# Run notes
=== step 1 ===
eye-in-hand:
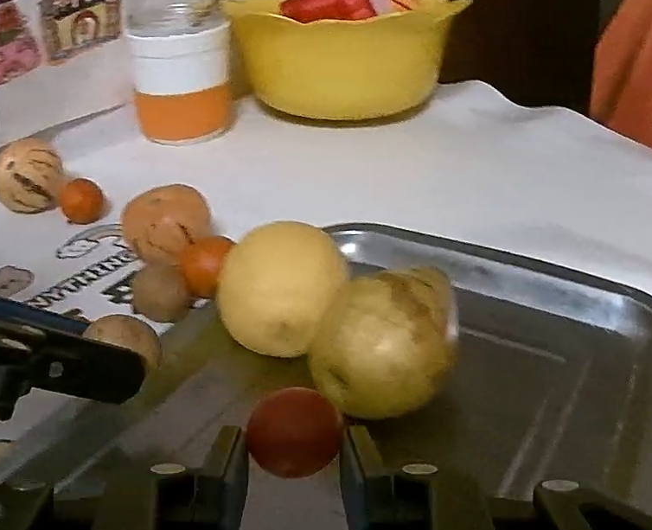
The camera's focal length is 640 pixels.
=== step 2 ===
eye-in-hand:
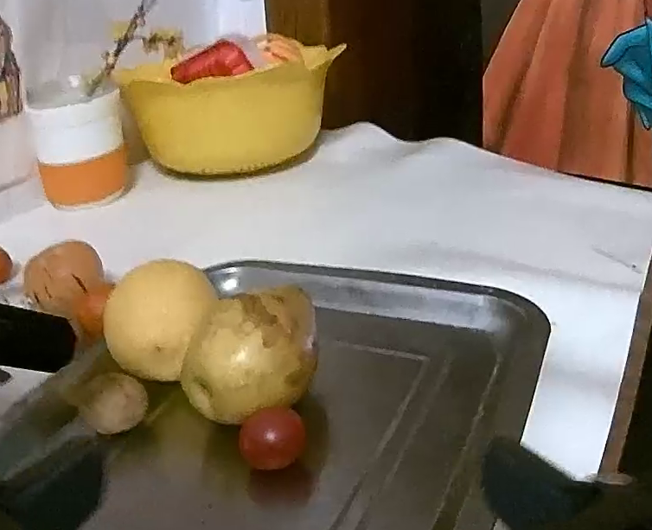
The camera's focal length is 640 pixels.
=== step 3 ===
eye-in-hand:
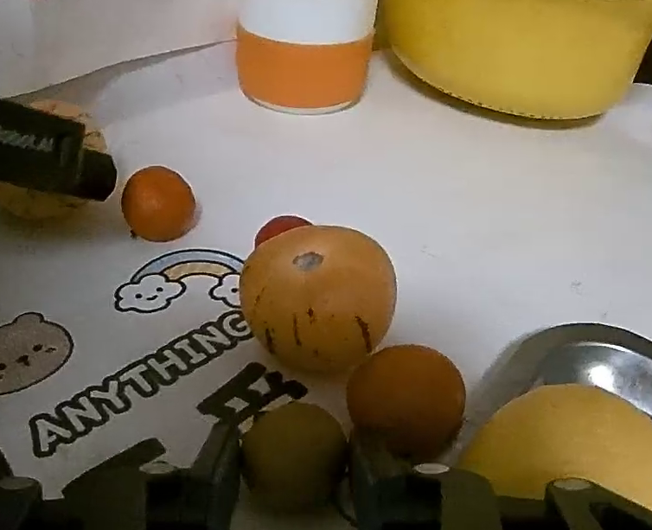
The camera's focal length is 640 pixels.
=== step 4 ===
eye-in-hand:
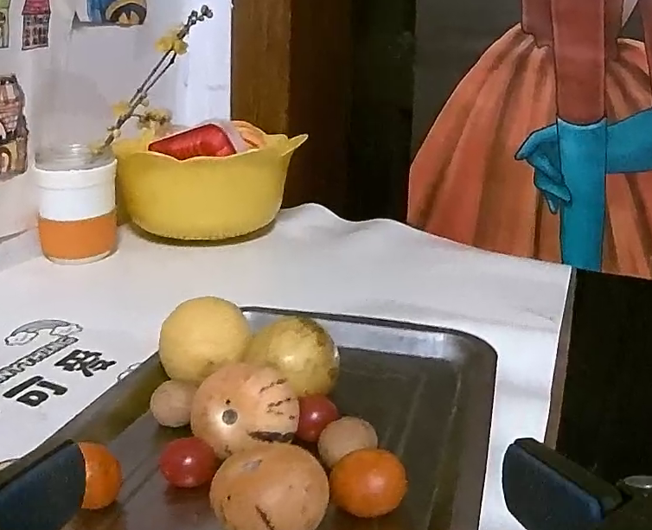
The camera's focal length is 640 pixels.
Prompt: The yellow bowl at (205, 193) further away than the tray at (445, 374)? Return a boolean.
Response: true

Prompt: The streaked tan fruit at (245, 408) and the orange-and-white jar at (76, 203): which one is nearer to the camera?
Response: the streaked tan fruit

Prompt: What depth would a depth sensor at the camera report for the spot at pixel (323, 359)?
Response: 33.5 cm

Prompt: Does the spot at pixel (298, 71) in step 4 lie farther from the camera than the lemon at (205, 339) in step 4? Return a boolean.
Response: true

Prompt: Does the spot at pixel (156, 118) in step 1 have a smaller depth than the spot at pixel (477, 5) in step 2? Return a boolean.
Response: true

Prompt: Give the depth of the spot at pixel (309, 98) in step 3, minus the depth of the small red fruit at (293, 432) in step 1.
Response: 21.0 cm

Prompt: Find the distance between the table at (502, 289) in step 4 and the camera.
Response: 55.9 cm

